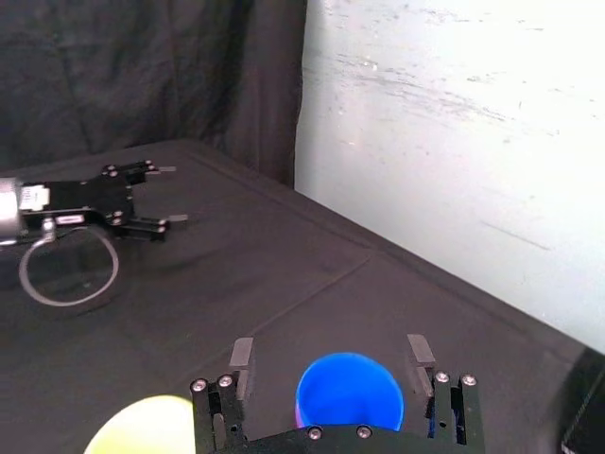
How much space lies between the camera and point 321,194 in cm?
101.7

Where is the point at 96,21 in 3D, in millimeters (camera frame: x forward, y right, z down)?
(658, -374, -378)

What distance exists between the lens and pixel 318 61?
0.877 metres

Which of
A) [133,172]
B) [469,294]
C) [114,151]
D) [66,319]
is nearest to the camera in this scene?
[66,319]

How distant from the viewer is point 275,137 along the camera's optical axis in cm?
89.0

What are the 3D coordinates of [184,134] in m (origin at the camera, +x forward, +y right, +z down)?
(0.861, -0.282, -0.228)

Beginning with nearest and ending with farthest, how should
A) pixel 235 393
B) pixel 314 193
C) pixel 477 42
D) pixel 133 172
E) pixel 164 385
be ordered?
pixel 235 393, pixel 164 385, pixel 133 172, pixel 477 42, pixel 314 193

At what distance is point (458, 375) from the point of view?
35.0cm

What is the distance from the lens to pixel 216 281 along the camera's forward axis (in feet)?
1.468

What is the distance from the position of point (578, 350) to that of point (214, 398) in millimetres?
398

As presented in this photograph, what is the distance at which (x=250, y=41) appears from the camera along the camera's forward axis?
0.812m

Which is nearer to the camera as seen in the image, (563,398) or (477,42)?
(563,398)

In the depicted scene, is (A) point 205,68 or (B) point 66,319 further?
(A) point 205,68

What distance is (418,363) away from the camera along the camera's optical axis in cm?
15.9

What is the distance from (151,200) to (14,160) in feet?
1.027

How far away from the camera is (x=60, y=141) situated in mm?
718

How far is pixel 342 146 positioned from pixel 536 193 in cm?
43.8

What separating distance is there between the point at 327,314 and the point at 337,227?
0.608ft

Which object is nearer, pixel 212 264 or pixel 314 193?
pixel 212 264

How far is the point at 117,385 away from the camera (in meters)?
0.322

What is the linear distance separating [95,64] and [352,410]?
0.743m

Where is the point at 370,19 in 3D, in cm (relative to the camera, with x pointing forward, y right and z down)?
(73.9, 12.8, -42.7)

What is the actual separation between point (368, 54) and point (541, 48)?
32.8cm
